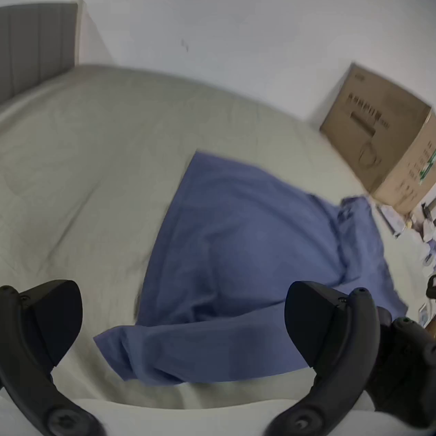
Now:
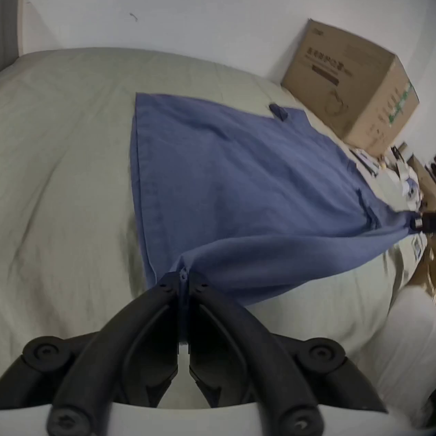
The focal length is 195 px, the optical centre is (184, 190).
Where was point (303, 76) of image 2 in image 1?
[341, 123]
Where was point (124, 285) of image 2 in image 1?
[130, 303]
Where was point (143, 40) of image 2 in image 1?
[192, 71]
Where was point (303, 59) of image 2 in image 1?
[343, 105]
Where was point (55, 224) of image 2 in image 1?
[86, 240]
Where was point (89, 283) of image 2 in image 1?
[103, 292]
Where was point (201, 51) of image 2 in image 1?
[245, 88]
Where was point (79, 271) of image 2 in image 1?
[97, 281]
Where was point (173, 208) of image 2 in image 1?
[185, 247]
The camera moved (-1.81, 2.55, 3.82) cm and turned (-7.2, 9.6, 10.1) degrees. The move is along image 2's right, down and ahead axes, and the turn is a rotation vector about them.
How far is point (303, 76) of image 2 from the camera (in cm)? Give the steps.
In image 1: (341, 123)
Lens distortion: too large to triangulate
Depth ~ 84.2 cm
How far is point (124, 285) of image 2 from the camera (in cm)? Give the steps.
In image 1: (130, 303)
Lens distortion: too large to triangulate
Depth ~ 15.5 cm
